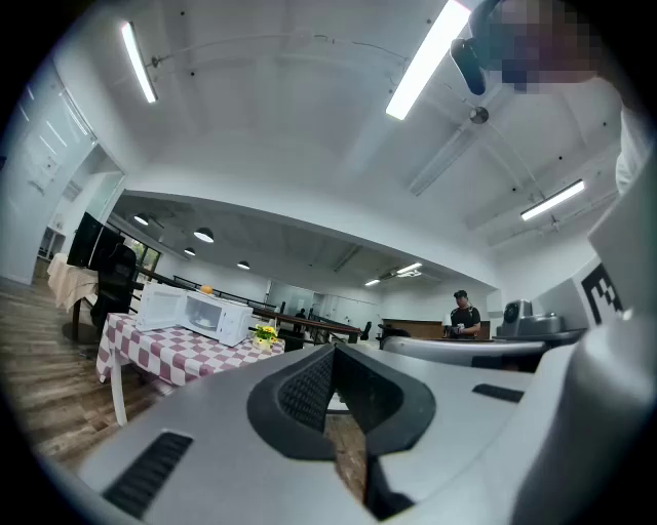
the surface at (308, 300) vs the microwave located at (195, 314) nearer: microwave located at (195, 314)
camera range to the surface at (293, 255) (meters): 5.48
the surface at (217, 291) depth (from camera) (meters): 4.96
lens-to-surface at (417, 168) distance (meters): 2.07
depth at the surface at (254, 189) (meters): 1.87
